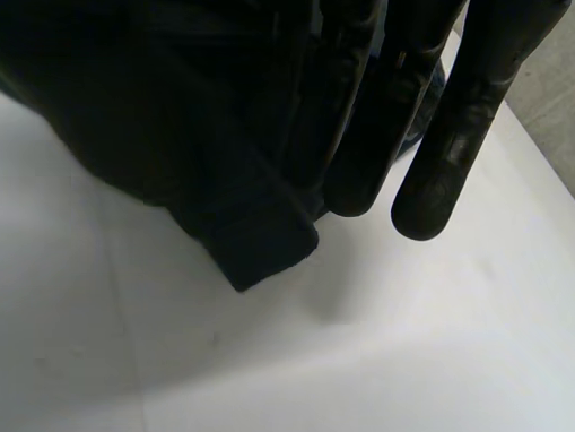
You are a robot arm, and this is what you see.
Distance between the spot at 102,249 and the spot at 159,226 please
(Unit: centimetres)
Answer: 3.4 cm
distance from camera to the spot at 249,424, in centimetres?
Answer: 22.7 cm
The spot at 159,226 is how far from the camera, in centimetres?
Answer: 25.5 cm
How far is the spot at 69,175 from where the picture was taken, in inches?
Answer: 9.7 in
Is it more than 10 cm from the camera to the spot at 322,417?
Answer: yes
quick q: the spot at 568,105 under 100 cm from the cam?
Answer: yes
